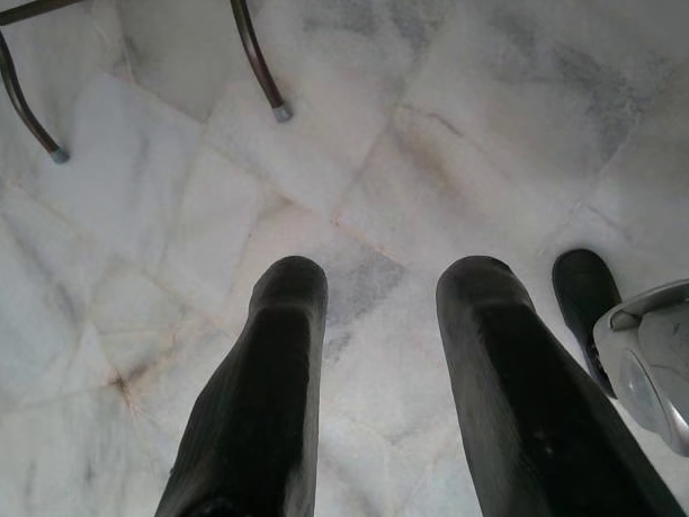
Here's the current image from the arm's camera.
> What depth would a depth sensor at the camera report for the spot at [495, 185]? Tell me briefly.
The camera is 23.8 inches from the spot at [495, 185].
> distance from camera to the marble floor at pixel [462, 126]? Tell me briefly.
Depth: 24.1 inches.
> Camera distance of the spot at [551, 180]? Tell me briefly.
The camera is 23.0 inches from the spot at [551, 180].
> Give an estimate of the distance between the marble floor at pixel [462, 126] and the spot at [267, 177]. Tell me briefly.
About 11.5 inches, straight-line.
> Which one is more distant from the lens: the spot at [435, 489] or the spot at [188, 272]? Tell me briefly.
I think the spot at [188, 272].
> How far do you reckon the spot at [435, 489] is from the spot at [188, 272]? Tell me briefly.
They're about 19.9 inches apart.
